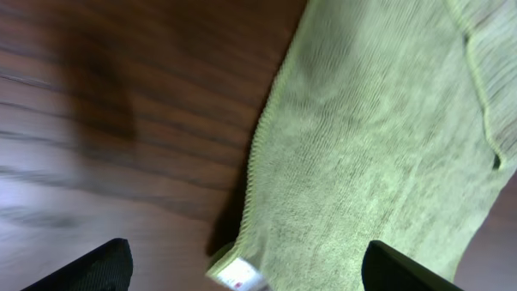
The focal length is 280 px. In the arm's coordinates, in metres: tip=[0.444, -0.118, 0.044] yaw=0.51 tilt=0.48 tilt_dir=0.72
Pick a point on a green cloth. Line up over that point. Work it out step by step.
Green cloth: at (388, 124)
Where the gripper would land: (194, 187)
Error right in the image ≈ 0.135 m
Error up in the image ≈ 0.020 m
Image right, in the arm's axes = (cos(yaw), sin(yaw)) = (cos(0.51), sin(0.51)) = (0.873, 0.488)
Image up, in the arm's axes = (-sin(yaw), cos(yaw)) = (-0.488, 0.873)
Move = error right * image right + error up * image up = 0.135 * (0.873, 0.488) + 0.020 * (-0.488, 0.873) = (0.108, 0.083) m
New position = tip + move = (0.444, -0.118) + (0.108, 0.083) = (0.552, -0.035) m
Distance to move = sqrt(0.108^2 + 0.083^2) = 0.136 m
Already lined up (within 0.02 m)? 0.136 >= 0.02, so no
